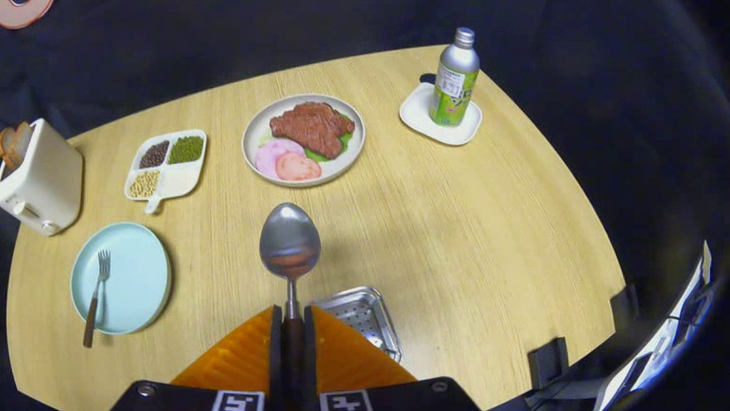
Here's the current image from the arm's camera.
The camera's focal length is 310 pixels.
Input: I'm wondering how far the spot at (386, 78) is from the spoon at (289, 245). [centimeters]
Output: 56.1
Input: How far is the spoon at (289, 245) from where the picture was taken, in centimeters?
Output: 15.4
Input: Now determine: the spot at (464, 219) or the spot at (386, 78), which is farther from the camera?
Output: spot at (386, 78)
Input: In this picture, how far from the camera is the spot at (329, 40), in centimeters?
Output: 62.3
Input: The spot at (37, 144) closer than the spot at (149, 98)? (Y/N)
Output: Y
Input: Give the depth of the spot at (291, 95) relative to the camera. [centimeters]
Output: 57.7
Input: Quick one: depth of the spot at (362, 89), in centimeters?
Output: 58.0
